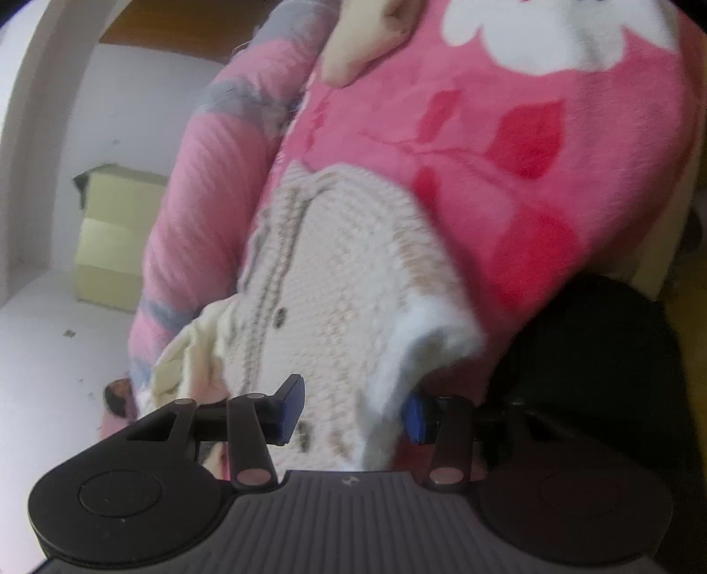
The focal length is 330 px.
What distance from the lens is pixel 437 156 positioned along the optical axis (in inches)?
7.29

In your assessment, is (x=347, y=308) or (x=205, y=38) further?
(x=205, y=38)

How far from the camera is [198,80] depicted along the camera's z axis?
1877 mm

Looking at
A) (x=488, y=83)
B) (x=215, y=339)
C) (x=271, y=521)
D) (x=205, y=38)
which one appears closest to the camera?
(x=271, y=521)

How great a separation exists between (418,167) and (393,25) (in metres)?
0.208

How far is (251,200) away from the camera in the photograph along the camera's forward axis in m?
0.854

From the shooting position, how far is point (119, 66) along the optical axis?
5.186 ft

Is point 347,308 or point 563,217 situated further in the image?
point 347,308

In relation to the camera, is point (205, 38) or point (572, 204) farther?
point (205, 38)

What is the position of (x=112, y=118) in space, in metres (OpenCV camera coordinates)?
(-1.908, -1.456, 1.812)

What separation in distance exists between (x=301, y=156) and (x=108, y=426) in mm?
1681

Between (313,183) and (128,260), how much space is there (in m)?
2.290

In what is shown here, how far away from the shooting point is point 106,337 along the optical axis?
1908 mm

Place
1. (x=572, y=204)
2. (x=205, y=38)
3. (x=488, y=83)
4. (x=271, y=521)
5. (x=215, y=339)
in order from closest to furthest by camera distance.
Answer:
(x=271, y=521) < (x=572, y=204) < (x=488, y=83) < (x=215, y=339) < (x=205, y=38)

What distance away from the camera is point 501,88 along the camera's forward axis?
0.148m

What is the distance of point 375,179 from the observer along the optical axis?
237mm

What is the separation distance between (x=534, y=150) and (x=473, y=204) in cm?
4.3

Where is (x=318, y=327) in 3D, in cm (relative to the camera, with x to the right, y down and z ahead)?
(-2.8, 2.2, 28.5)

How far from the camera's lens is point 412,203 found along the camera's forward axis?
18.6 cm

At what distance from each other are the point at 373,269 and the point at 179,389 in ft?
2.416

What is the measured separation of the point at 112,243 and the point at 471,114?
2.567 m

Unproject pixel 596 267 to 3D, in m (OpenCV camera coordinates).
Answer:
(0.114, -0.016, 0.123)

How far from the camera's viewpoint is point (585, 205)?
4.45 inches
